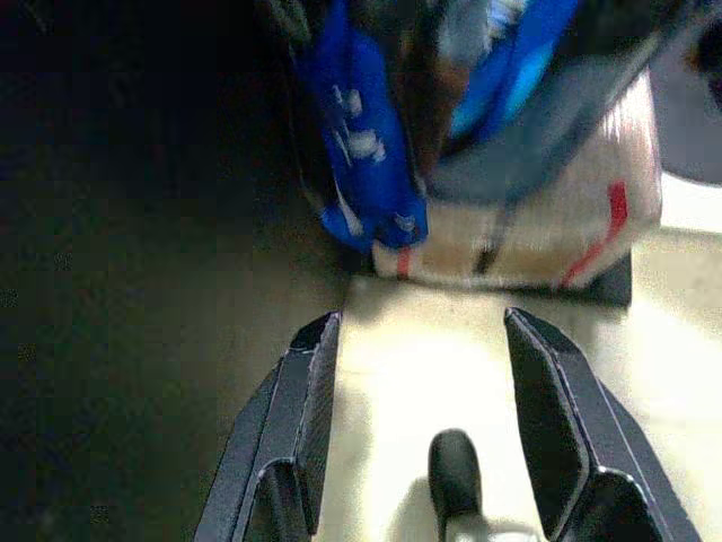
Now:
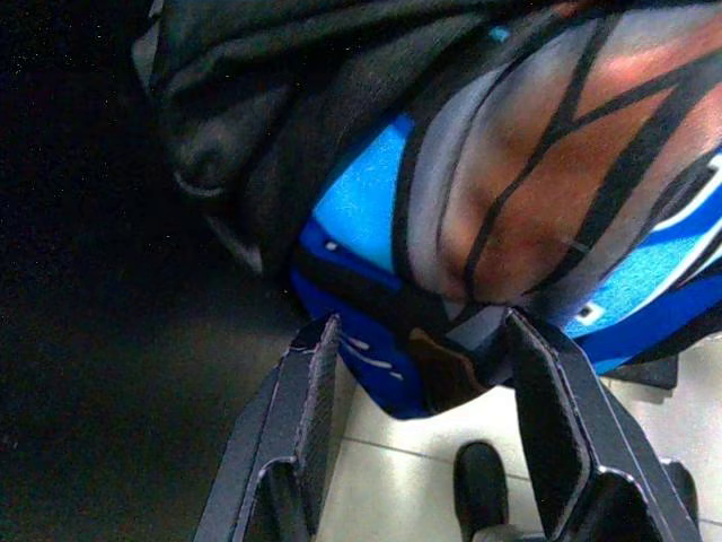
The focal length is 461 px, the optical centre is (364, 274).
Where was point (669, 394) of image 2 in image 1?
[625, 311]
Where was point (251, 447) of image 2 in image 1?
on the gripper
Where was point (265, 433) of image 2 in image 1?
on the gripper
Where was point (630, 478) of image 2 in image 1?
on the gripper
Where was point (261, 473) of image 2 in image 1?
on the gripper
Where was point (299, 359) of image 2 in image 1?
on the gripper
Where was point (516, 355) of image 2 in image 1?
on the gripper
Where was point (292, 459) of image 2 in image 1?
on the gripper
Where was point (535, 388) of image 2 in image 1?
on the gripper
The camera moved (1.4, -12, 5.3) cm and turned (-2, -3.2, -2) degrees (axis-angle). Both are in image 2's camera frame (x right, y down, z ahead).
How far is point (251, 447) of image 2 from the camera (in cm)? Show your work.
In image 1: it moves with the camera, so can't triangulate
Depth by eye ≈ 7.2 cm
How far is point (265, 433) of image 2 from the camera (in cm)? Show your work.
In image 1: it moves with the camera, so can't triangulate
Depth by eye ≈ 7.5 cm
